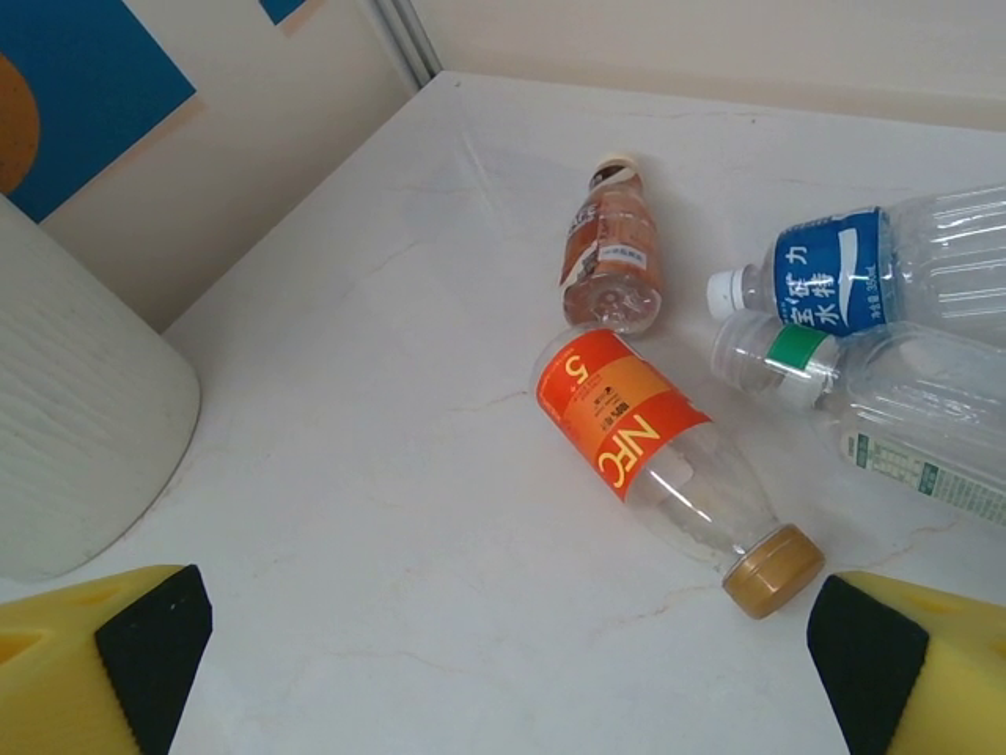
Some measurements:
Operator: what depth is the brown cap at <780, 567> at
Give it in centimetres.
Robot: approx. 24.5 centimetres
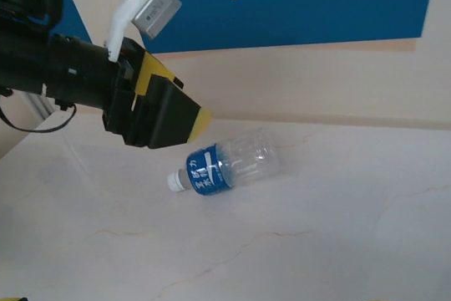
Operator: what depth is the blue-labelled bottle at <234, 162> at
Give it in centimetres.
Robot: approx. 44.4 centimetres
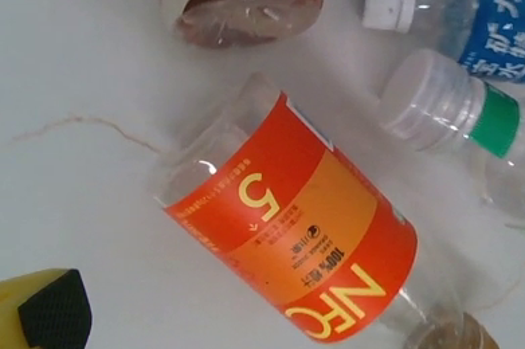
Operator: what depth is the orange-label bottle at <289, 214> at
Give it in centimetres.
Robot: approx. 16.5 centimetres
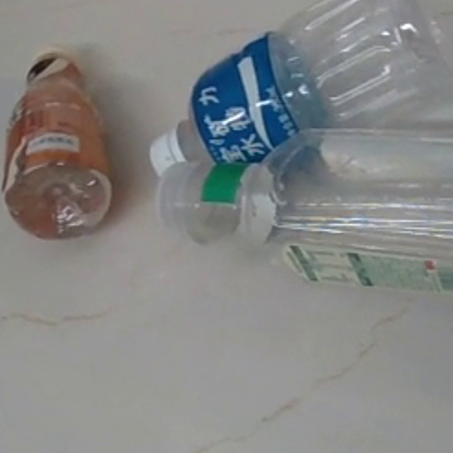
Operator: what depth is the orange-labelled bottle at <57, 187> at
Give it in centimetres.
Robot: approx. 38.1 centimetres
